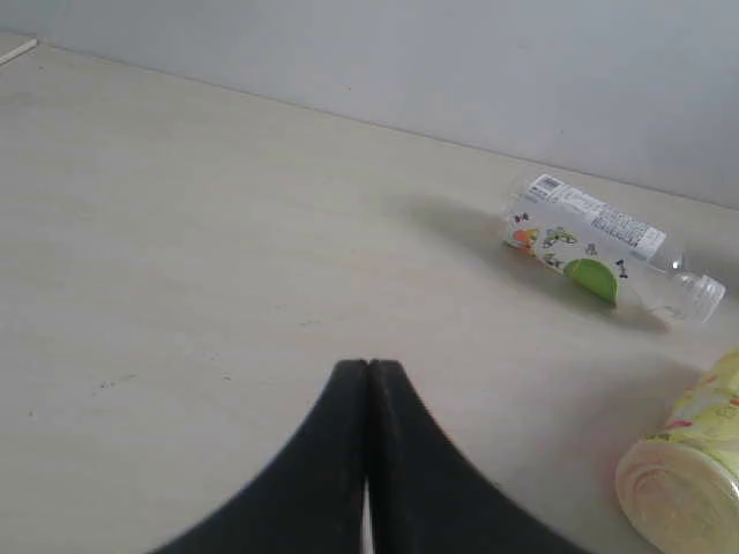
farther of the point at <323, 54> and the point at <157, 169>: the point at <323, 54>
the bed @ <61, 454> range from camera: not in this picture
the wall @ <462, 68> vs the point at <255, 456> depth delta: 32.0 centimeters
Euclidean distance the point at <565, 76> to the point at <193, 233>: 42.7 centimeters
